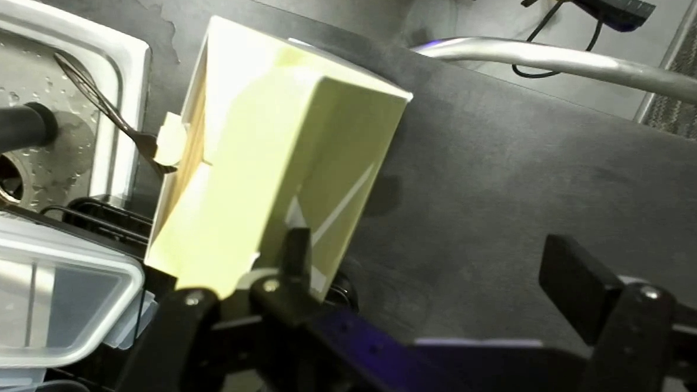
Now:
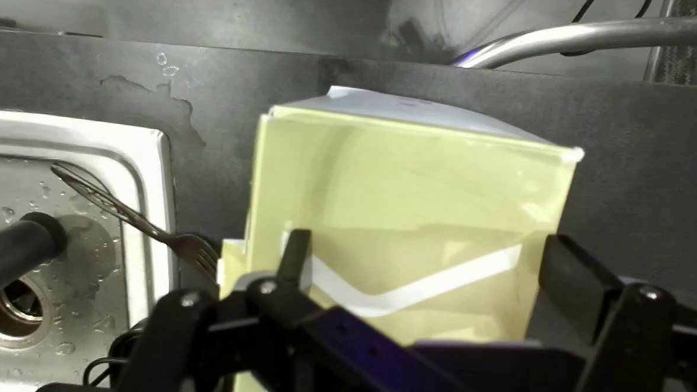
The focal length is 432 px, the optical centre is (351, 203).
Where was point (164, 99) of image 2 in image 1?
[154, 18]
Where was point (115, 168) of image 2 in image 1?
[104, 65]
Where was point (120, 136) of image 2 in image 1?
[114, 40]
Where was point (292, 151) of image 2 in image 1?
[204, 42]
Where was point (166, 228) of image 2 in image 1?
[135, 125]
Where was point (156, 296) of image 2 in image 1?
[114, 181]
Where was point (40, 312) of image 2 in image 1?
[21, 195]
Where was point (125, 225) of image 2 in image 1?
[102, 116]
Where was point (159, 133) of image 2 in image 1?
[146, 46]
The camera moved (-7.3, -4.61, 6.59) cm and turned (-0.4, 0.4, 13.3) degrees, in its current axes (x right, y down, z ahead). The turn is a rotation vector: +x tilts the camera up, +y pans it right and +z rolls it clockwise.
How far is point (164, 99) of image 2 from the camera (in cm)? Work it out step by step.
In image 1: (154, 18)
Lens distortion: small
With the camera's turn undone = (154, 18) rotated by (0.4, -0.4, -13.3) degrees = (112, 65)
Shift in x = 112 - 164 = -52 px
Pixels from centre = 112 - 351 = -239 px
Depth = (focal length · move right - pixels from centre · move ahead) / shift = (432 · (-7.3) - (-239) · 6.59) / (-52) = (-3153.6 - (-1575.01)) / (-52) = -1578.59 / (-52) = 30.4 cm
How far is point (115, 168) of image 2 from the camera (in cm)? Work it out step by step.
In image 1: (104, 65)
Lens distortion: small
With the camera's turn undone = (104, 65) rotated by (0.4, -0.4, -13.3) degrees = (74, 122)
Shift in y = 122 - 168 = -46 px
Pixels from centre = 122 - 203 = -81 px
Depth = (focal length · move down - pixels from centre · move ahead) / shift = (432 · (-4.61) - (-81) · 6.59) / (-46) = (-1991.52 - (-533.79)) / (-46) = -1457.73 / (-46) = 31.7 cm
